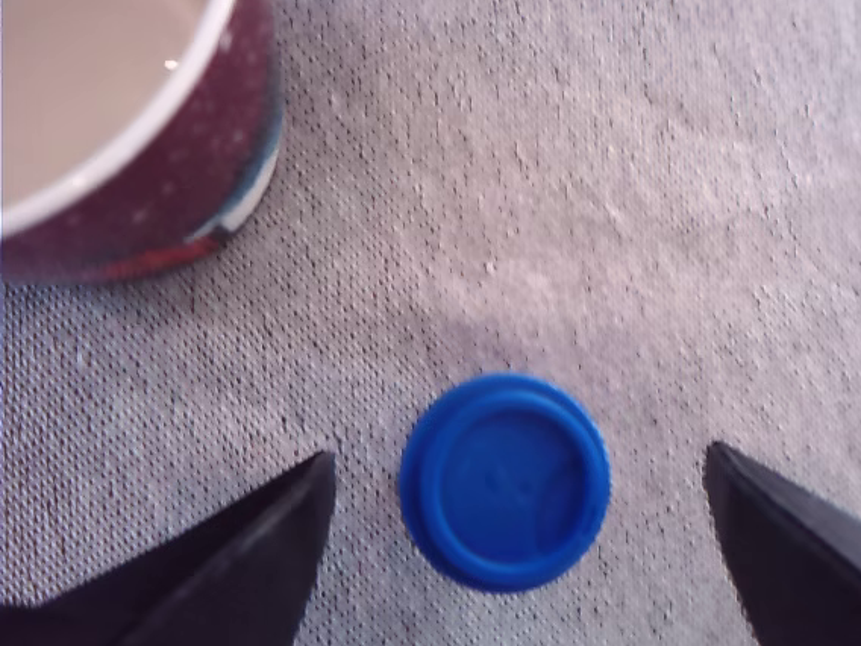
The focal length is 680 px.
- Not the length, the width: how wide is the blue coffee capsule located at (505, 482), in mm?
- Roughly 36 mm.
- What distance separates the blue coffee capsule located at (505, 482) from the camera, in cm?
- It's roughly 11.5 cm from the lens.
